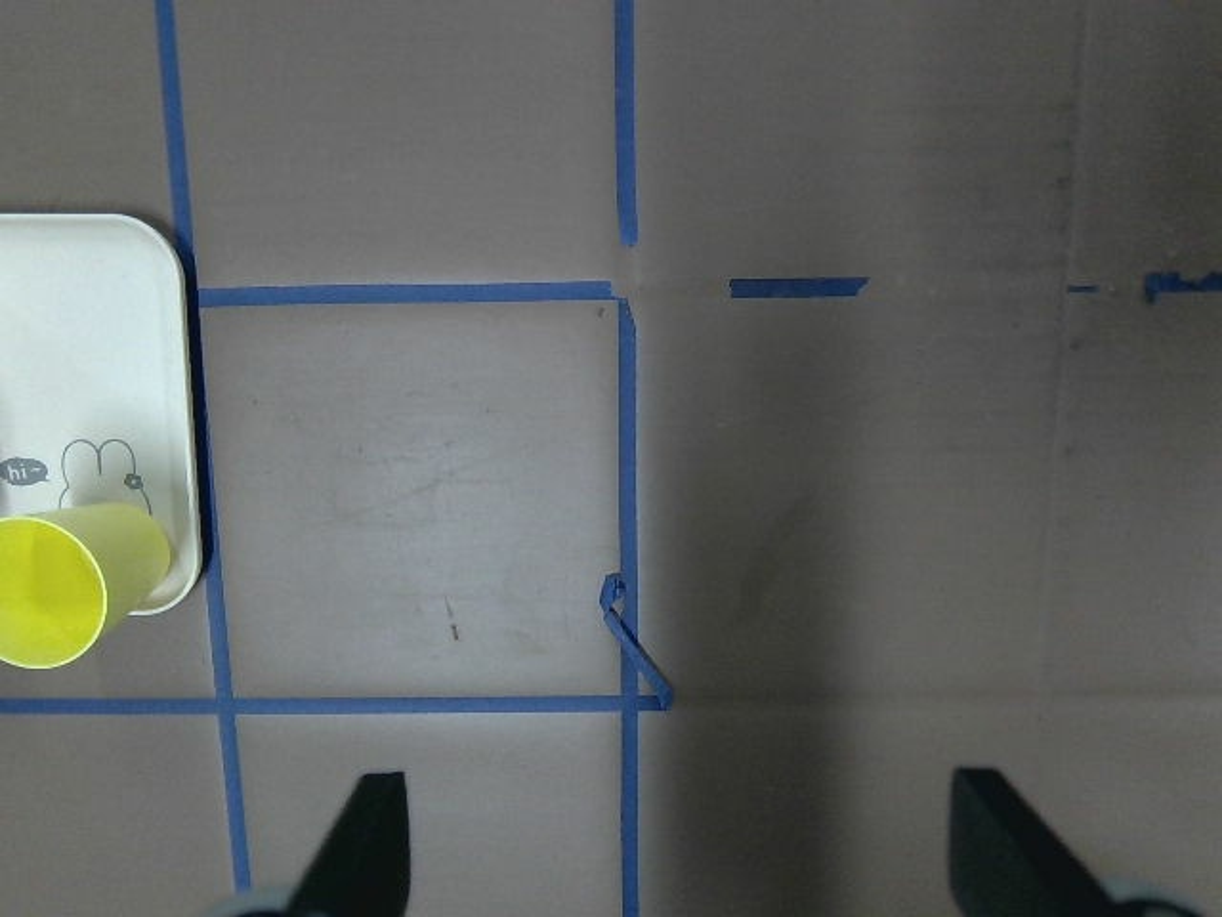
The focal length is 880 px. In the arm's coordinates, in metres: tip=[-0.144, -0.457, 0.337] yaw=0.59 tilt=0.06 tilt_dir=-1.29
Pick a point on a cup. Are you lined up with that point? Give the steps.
Cup: pixel (83, 593)
Going straight down, the gripper lands at: (650, 464)
Error right in the image ≈ -0.310 m
Error up in the image ≈ -0.064 m
Image right, in the arm's axes = (cos(yaw), sin(yaw)) = (cos(0.59), sin(0.59)) = (0.831, 0.556)
Image up, in the arm's axes = (-sin(yaw), cos(yaw)) = (-0.556, 0.831)
Move = error right * image right + error up * image up = -0.310 * (0.831, 0.556) + (-0.064) * (-0.556, 0.831) = (-0.222, -0.226) m
New position = tip + move = (-0.144, -0.457) + (-0.222, -0.226) = (-0.366, -0.683) m
Distance to move = sqrt((-0.222)^2 + (-0.226)^2) = 0.317 m
Lined up (within 0.02 m)? 0.317 >= 0.02, so no
